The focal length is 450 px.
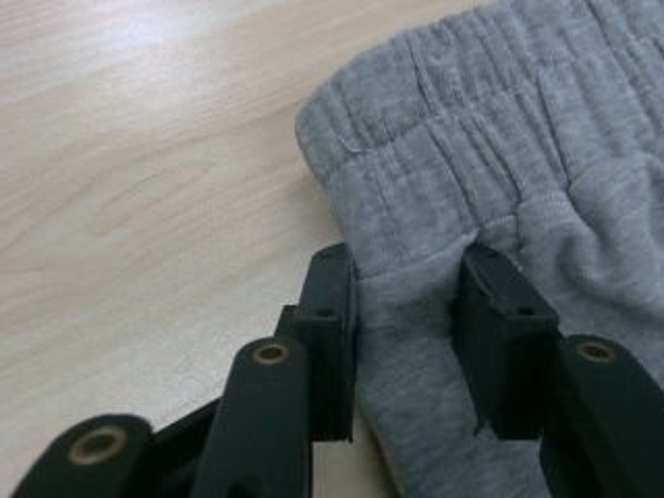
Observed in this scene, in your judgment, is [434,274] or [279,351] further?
[434,274]

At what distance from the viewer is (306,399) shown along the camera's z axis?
61 millimetres

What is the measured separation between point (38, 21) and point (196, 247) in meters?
0.102

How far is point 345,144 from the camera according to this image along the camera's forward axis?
4.05 inches

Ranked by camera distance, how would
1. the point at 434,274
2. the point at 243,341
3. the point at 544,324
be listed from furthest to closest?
the point at 243,341 > the point at 434,274 > the point at 544,324

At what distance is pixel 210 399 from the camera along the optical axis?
111mm

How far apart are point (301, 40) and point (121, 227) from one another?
0.084 meters

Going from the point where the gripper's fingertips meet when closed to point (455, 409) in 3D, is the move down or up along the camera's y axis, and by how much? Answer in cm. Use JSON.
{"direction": "down", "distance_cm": 2.5}

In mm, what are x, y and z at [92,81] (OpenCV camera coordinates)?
(-76, -53, 148)

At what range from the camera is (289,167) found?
13.5 centimetres

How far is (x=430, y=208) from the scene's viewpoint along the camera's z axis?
0.310 feet

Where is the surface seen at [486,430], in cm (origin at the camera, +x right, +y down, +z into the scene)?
(3.0, 3.5, 8.5)

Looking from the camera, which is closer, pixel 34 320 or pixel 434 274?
pixel 434 274

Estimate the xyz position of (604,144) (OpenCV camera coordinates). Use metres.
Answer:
(0.062, -0.024, 0.097)

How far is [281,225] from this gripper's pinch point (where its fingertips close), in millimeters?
40

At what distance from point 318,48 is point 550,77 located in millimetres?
80

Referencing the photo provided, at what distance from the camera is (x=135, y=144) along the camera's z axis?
13.9 cm

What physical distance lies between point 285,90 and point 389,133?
0.193 ft

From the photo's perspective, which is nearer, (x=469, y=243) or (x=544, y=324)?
(x=544, y=324)

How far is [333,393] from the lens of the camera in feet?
0.243

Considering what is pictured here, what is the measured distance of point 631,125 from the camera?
0.097 m

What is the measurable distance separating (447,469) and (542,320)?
0.036 metres

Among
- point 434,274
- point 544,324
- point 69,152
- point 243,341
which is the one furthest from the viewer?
point 69,152

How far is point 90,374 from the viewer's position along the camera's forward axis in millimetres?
114

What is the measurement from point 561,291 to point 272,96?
10.3 cm

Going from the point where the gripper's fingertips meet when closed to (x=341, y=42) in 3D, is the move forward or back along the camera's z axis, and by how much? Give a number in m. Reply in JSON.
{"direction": "forward", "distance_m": 0.042}

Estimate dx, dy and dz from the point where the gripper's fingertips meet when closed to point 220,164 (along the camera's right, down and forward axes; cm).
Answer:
(-5.2, -3.1, 2.4)
